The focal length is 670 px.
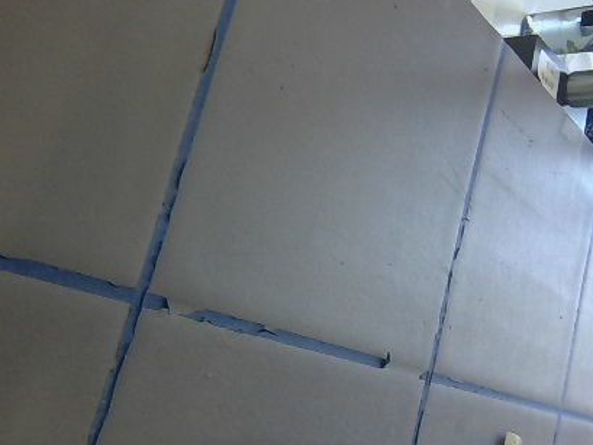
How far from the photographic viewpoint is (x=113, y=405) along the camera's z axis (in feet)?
1.413

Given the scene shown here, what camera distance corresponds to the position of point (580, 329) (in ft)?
3.484

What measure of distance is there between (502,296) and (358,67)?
0.394 meters

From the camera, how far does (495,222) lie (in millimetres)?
816

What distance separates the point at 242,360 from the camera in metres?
0.515

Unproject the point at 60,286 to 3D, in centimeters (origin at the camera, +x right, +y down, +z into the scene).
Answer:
(-14.0, 3.8, 39.6)

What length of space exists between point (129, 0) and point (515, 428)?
74.7 centimetres

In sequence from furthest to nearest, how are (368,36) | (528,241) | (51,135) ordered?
1. (528,241)
2. (368,36)
3. (51,135)

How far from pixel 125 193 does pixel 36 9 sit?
121 mm

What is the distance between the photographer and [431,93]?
68.8 cm

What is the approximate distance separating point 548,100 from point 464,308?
0.329m

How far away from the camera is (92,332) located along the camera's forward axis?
41.4 cm

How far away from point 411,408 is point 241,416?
24.8cm

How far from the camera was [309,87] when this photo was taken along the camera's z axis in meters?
0.548

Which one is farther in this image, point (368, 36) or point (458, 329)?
point (458, 329)

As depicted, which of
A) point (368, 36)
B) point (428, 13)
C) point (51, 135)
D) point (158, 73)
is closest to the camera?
point (51, 135)

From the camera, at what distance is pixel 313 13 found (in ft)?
1.785

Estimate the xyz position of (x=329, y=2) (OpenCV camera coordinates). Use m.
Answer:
(0.028, -0.184, 0.558)

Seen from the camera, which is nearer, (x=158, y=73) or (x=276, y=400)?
(x=158, y=73)

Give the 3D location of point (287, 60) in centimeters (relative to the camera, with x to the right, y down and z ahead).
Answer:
(-0.7, -12.8, 52.7)

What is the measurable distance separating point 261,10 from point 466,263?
402 mm

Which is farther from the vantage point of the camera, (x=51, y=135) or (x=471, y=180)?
(x=471, y=180)

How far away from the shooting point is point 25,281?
1.244 ft
